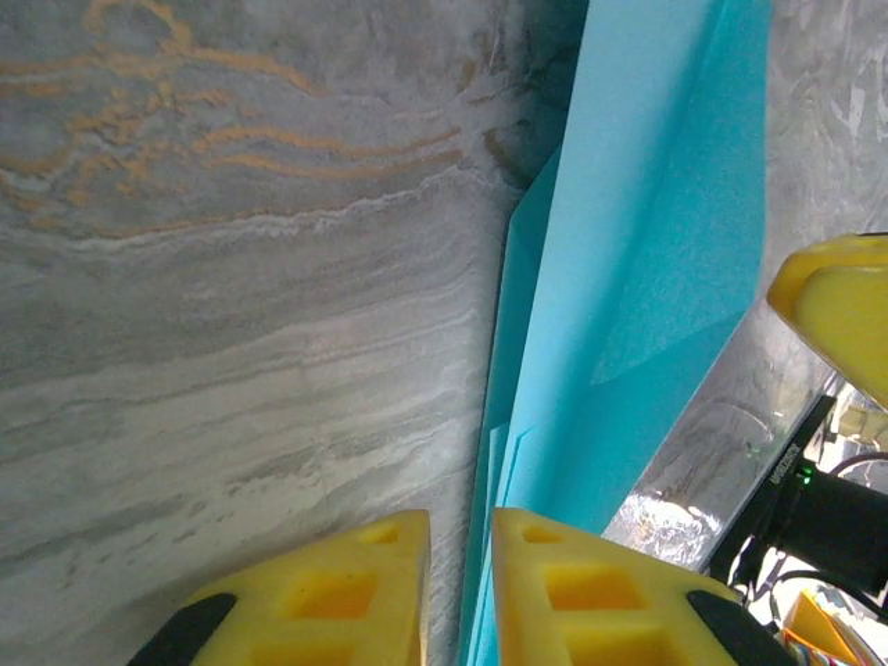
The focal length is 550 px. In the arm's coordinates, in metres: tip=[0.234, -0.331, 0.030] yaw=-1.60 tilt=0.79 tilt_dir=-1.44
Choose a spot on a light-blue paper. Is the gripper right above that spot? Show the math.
Light-blue paper: at (636, 232)
Where the gripper would land: (397, 496)
Gap right in the picture ≈ 0.073 m
Gap up in the picture ≈ 0.043 m
Picture right, in the arm's axes = (cos(yaw), sin(yaw)) = (cos(-1.60), sin(-1.60)) = (-0.029, -1.000)
Picture up, in the arm's axes = (-sin(yaw), cos(yaw)) = (1.000, -0.029)
Move = gap right · picture right + gap up · picture up = 0.073 · (-0.029, -1.000) + 0.043 · (1.000, -0.029) = (0.041, -0.074) m
Target = tip + move = (0.234, -0.331) + (0.041, -0.074) = (0.275, -0.405) m
Length of the move = √(0.041² + (-0.074)²) = 0.085 m
Lined up (within 0.02 m)? 0.085 ≥ 0.02, so no
